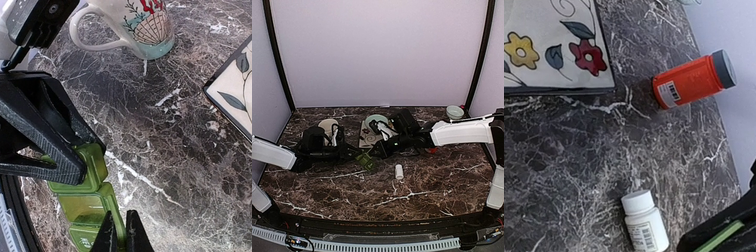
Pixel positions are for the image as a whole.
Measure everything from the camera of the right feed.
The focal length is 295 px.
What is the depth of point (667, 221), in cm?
34.6
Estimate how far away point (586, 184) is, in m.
0.246
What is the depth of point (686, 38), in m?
0.619
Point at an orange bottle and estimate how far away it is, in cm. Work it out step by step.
Pixel: (691, 82)
Endpoints: (655, 96), (731, 66)
Span in pixels = √((731 - 655)² + (96 - 66)²) = 82 px
Real span ≈ 10.9 cm
Depth = focal length · real span / span in pixels = 295 · 10.9 / 82 = 39.2 cm
